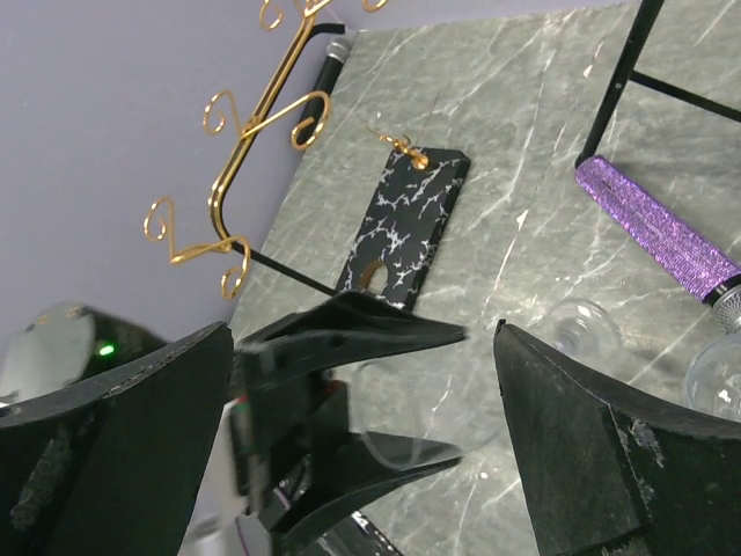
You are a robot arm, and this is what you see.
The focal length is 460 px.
By how much should the gripper move forward to bring its tips level with the purple microphone near (706, 272)? Tell me briefly. Answer: 166 millimeters from the fingertips.
How far across, left or right, is the purple microphone near (706, 272) from the jaws? Tell me briefly. Answer: About 280 millimeters right, I think.
